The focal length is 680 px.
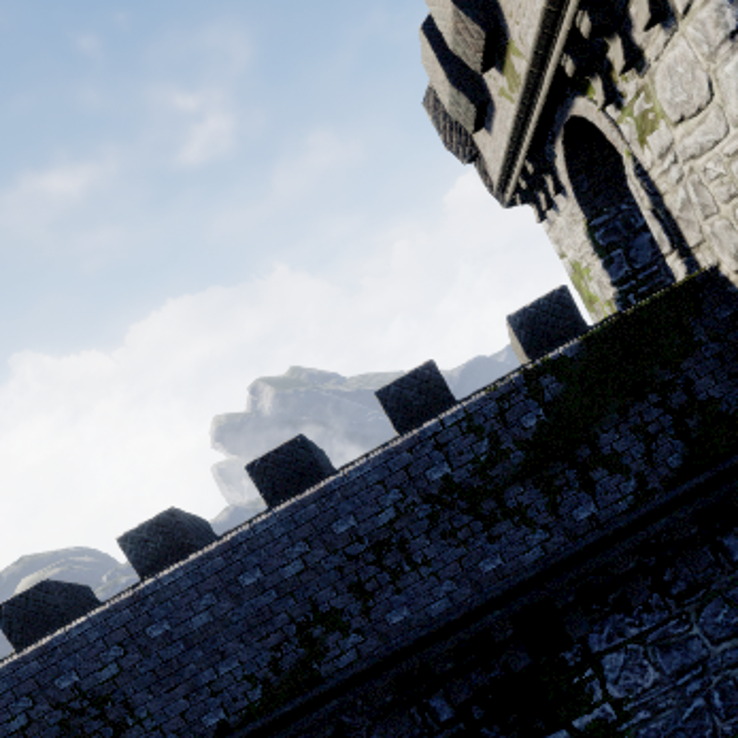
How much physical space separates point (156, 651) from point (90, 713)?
51.9 inches

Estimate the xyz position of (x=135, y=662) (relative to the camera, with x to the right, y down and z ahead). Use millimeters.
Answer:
(-3265, 4174, 9530)

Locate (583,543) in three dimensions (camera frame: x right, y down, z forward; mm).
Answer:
(3000, 2430, 8929)

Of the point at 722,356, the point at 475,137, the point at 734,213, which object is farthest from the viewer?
the point at 475,137

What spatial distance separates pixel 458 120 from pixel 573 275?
4146 millimetres

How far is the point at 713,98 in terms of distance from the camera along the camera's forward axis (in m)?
7.47

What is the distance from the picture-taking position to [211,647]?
9438mm

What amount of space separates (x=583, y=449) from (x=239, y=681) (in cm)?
586

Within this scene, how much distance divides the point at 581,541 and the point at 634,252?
6.36 m

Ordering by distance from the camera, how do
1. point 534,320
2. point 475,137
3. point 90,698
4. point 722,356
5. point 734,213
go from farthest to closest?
point 475,137
point 534,320
point 90,698
point 722,356
point 734,213

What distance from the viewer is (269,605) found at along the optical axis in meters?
9.39

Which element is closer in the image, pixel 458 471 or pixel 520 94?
pixel 458 471

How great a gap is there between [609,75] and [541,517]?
607 centimetres

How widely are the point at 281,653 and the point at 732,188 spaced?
8.32 meters

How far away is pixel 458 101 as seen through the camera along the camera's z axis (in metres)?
14.3

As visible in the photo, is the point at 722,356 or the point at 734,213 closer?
the point at 734,213

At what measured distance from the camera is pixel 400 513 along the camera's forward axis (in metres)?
9.28

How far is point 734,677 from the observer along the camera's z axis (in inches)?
358

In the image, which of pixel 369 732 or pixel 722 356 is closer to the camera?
pixel 722 356

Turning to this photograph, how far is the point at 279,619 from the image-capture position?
936cm

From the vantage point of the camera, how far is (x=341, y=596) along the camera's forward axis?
30.5ft

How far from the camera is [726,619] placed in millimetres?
9167

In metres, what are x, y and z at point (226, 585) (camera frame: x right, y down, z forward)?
(-1.96, 3.07, 9.46)
